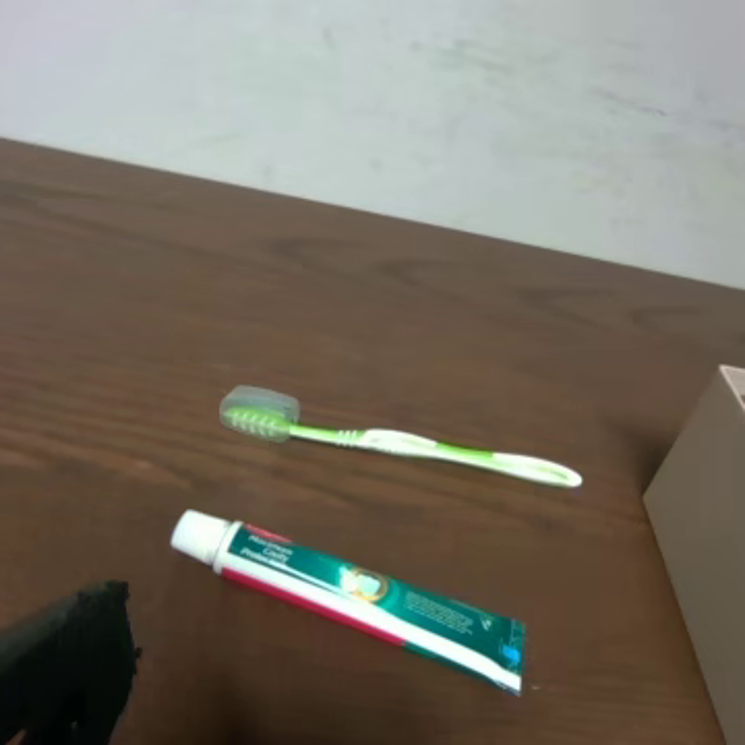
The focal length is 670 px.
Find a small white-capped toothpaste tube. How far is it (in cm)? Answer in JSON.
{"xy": [423, 621], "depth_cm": 25.8}
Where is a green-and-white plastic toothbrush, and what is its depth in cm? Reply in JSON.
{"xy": [257, 412], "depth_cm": 33.2}
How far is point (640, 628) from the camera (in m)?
0.30
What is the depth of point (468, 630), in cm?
26.1
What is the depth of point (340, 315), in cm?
44.7
